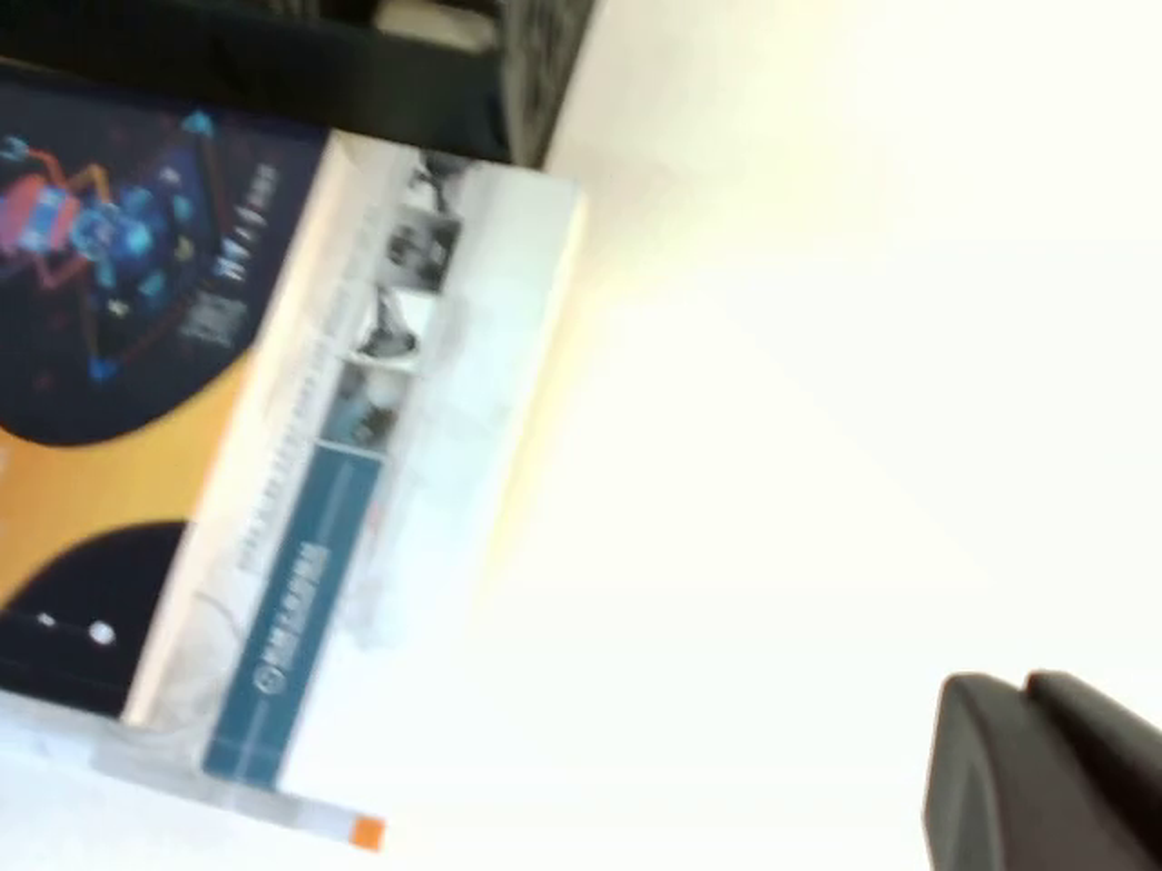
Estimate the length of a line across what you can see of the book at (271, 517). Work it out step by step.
True size ~ 19.3 cm
Opposite edges: (186, 797), (385, 144)
Size in pixels = sqrt((385 - 186)**2 + (797 - 144)**2) = 683 px
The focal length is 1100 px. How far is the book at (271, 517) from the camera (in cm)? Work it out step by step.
Distance = focal length * true size / size in pixels = 1100 * 19.3 / 683 = 31.1 cm
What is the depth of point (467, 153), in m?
0.337
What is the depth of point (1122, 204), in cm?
37.9
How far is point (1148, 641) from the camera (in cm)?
33.8
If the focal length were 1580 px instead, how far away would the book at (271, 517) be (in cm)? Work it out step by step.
Distance = focal length * true size / size in pixels = 1580 * 19.3 / 683 = 44.6 cm
